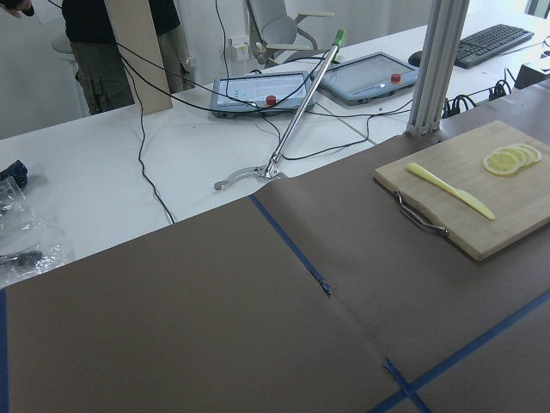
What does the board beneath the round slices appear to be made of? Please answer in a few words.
Light-coloured wood

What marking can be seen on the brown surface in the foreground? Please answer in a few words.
Strips of blue tape

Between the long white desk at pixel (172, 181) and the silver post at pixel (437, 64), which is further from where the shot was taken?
the long white desk

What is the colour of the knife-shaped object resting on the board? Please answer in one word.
Yellow

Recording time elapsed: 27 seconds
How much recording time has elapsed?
The elapsed recording time is 27 seconds.

